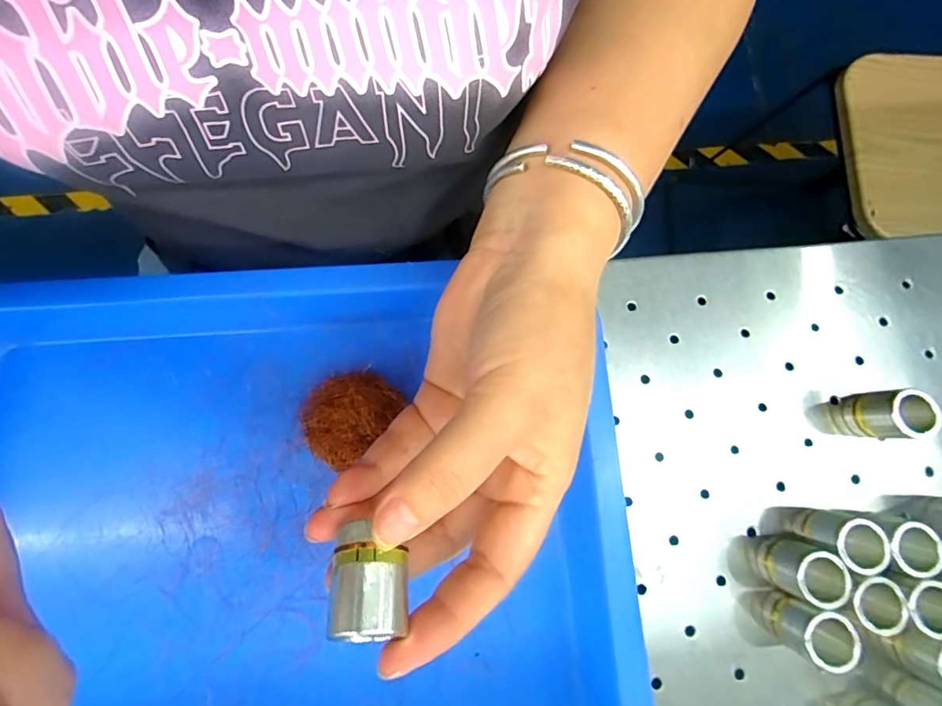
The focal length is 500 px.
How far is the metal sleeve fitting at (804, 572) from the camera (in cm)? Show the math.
Opposite edges: (743, 541), (851, 592)
Actual span ≈ 5.5 cm
Span in pixels = √((851 − 743)² + (592 − 541)²) = 119 px
Distance = focal length × actual span / span in pixels = 500 × 5.5 / 119 = 23.1 cm
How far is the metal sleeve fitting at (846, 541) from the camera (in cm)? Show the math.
Opposite edges: (796, 509), (887, 567)
Actual span ≈ 5.0 cm
Span in pixels = √((887 − 796)² + (567 − 509)²) = 108 px
Distance = focal length × actual span / span in pixels = 500 × 5.0 / 108 = 23.1 cm
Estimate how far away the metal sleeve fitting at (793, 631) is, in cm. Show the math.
Opposite edges: (739, 598), (861, 659)
Actual span ≈ 6.1 cm
Span in pixels = √((861 − 739)² + (659 − 598)²) = 136 px
Distance = focal length × actual span / span in pixels = 500 × 6.1 / 136 = 22.4 cm
